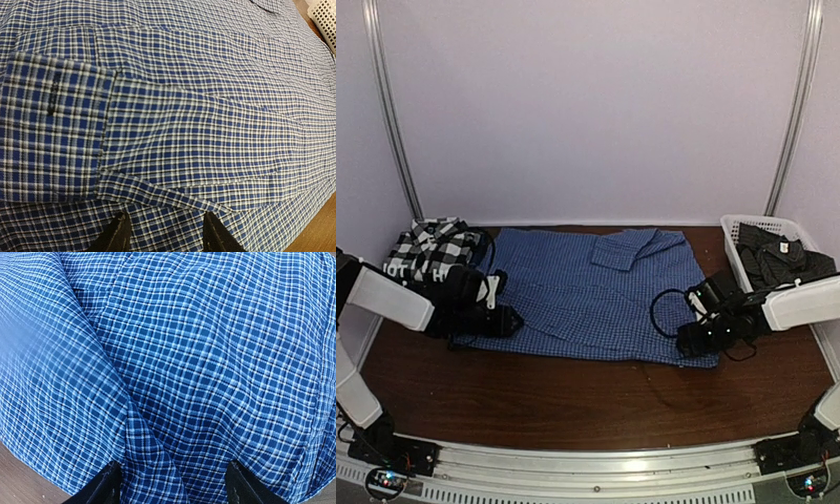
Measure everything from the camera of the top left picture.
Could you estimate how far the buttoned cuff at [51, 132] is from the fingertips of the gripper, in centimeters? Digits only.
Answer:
7.4
